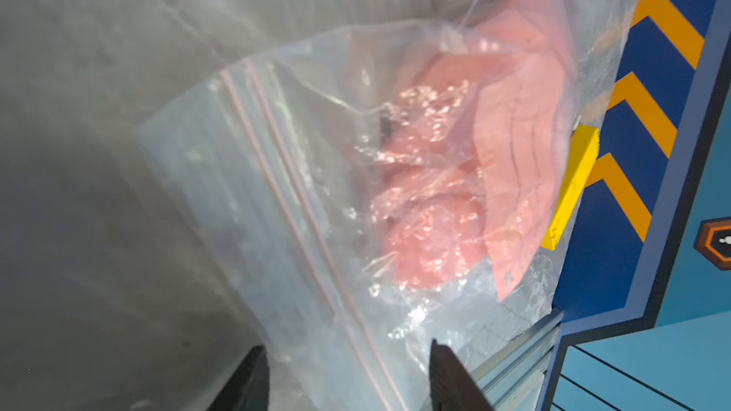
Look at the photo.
Which is closest to the pincers, the yellow block at (586, 136) or the ziploc bag at (411, 239)?
the ziploc bag

